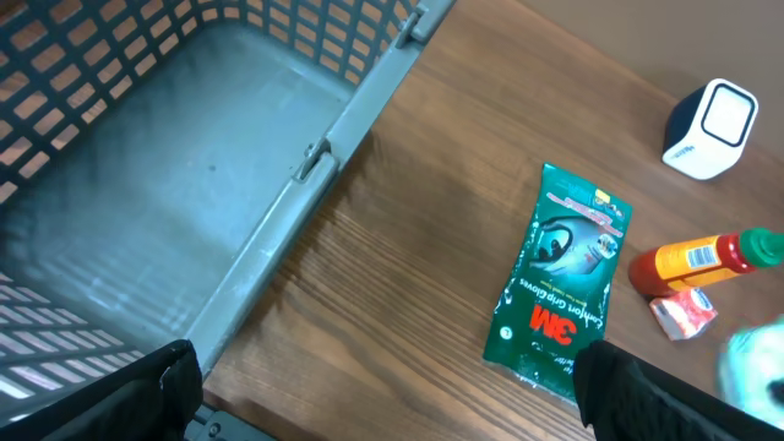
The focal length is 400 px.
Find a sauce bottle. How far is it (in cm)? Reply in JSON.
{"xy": [698, 262], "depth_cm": 43.3}
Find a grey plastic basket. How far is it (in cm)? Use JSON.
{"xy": [191, 108], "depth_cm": 45.0}
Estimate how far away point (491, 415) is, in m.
0.429
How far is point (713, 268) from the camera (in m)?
0.422
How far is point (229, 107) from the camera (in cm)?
46.1
